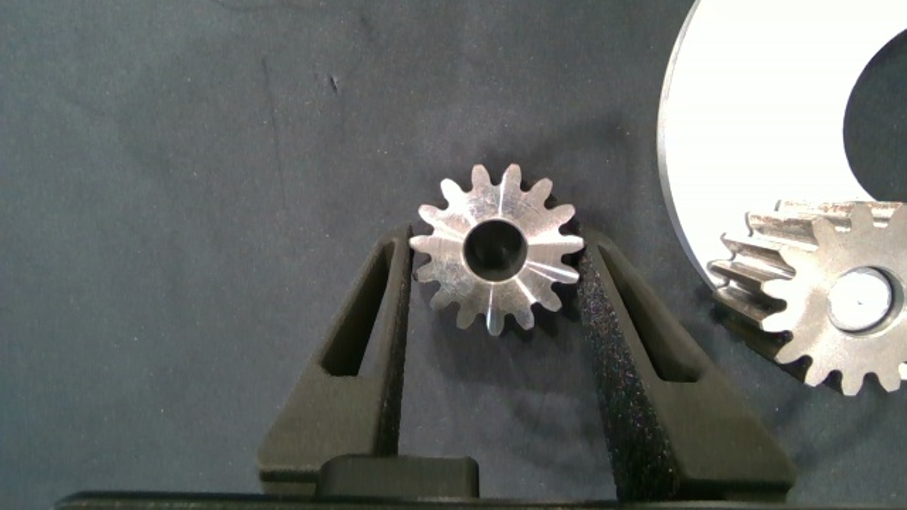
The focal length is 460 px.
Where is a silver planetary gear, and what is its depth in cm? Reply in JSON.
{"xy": [496, 247], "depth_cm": 12.6}
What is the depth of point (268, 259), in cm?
14.1
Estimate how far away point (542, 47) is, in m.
0.125
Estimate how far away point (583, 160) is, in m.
0.128
